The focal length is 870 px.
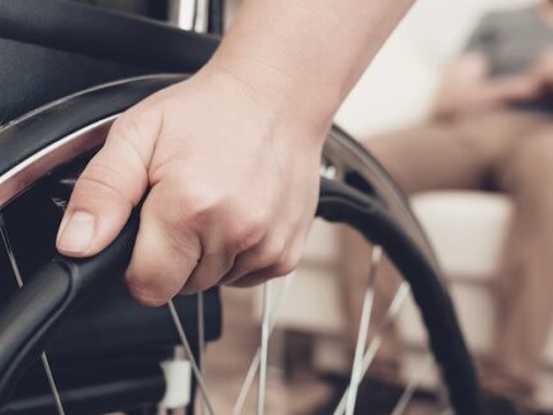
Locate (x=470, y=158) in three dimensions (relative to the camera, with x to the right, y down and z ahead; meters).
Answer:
(0.45, -0.11, 2.02)

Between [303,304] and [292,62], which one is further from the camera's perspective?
[303,304]

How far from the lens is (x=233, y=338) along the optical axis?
7.95ft

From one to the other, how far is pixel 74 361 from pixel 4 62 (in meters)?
0.16

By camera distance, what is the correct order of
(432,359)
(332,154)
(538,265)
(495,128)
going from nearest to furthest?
(332,154) < (432,359) < (538,265) < (495,128)

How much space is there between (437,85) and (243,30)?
216cm

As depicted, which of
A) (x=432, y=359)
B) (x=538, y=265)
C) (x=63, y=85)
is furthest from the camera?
(x=538, y=265)

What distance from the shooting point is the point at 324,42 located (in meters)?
0.38

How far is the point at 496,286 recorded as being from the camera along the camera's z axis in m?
1.76

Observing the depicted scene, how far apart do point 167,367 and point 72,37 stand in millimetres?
213

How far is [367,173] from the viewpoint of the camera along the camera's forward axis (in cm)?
55

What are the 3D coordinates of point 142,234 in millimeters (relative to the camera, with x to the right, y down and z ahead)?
(-53, 11, 344)

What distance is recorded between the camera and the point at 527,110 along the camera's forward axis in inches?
85.1

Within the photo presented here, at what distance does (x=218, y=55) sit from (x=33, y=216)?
12 cm

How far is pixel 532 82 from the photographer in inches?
82.4

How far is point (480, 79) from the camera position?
7.53 ft

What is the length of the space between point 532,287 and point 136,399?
1.31m

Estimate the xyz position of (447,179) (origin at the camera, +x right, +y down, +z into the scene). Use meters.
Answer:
(0.40, -0.07, 2.03)

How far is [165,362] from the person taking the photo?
20.7 inches

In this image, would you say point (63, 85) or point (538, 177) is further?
point (538, 177)

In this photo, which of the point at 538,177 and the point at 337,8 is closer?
the point at 337,8

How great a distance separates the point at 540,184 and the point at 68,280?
1.53m

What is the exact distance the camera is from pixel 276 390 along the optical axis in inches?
80.3
